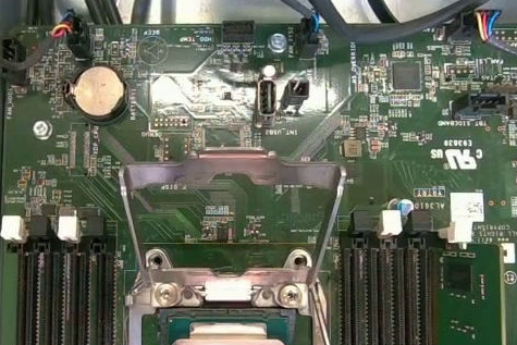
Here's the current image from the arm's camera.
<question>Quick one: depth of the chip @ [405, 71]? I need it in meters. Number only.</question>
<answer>0.172</answer>
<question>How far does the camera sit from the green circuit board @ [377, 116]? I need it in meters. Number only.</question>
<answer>0.172</answer>
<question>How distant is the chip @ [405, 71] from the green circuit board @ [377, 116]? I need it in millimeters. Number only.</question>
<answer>22</answer>
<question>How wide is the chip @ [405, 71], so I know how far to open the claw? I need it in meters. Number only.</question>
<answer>0.011</answer>
